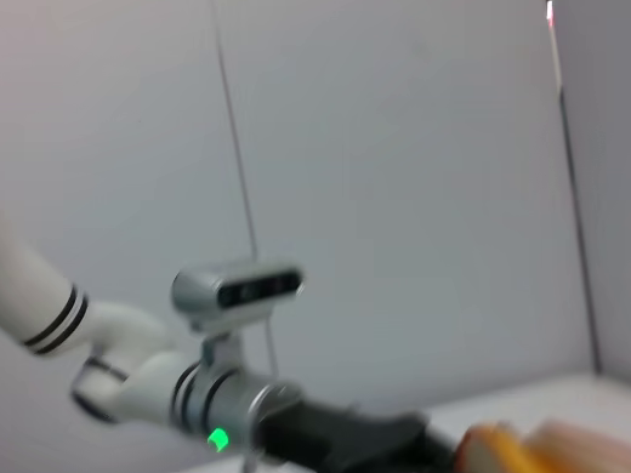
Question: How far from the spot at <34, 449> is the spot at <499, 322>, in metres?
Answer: Best guess: 0.586 metres.

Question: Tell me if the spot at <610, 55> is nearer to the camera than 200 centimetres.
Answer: Yes

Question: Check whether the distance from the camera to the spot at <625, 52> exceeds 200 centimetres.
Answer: No

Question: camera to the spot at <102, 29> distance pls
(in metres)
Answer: It's 0.838 metres away.

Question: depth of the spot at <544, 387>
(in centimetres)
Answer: Maybe 92.4 centimetres.

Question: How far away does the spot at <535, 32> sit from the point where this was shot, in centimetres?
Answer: Around 95.0 centimetres.

